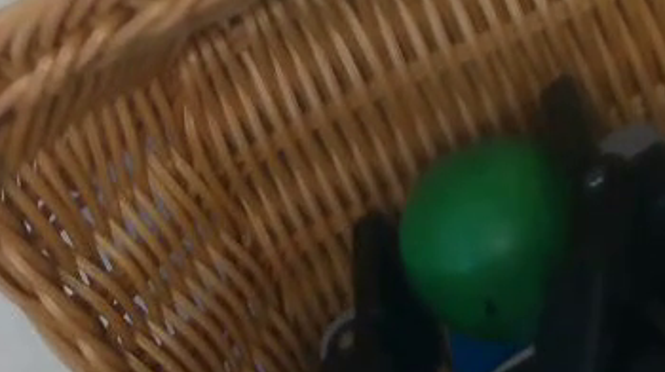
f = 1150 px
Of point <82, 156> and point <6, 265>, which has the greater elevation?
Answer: Point <6, 265>
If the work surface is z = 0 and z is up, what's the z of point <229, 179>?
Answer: 0.6 inches
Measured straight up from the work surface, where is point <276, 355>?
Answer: 1.1 inches
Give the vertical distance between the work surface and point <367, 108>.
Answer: 0.7 inches
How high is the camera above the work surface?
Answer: 10.0 inches
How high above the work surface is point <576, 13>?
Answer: 0.7 inches
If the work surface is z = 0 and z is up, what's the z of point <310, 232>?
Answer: 0.7 inches
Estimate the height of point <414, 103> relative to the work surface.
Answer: 0.7 inches
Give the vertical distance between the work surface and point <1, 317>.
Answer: 0.0 inches
